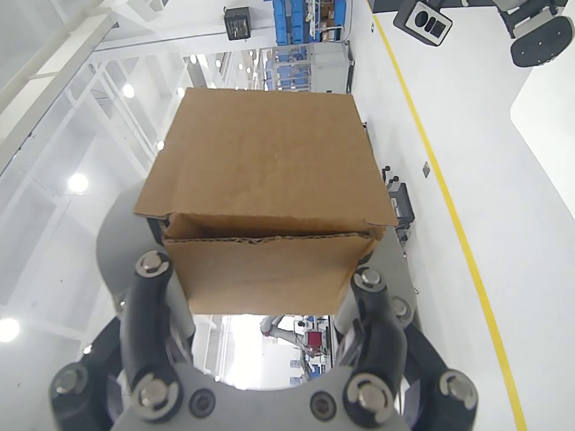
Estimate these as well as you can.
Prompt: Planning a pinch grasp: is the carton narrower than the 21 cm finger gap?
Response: Yep.

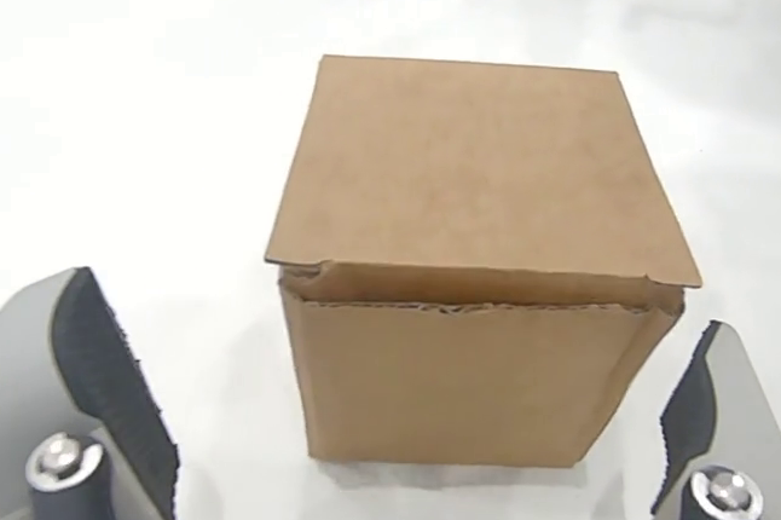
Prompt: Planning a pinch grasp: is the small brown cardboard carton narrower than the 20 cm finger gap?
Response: Yep.

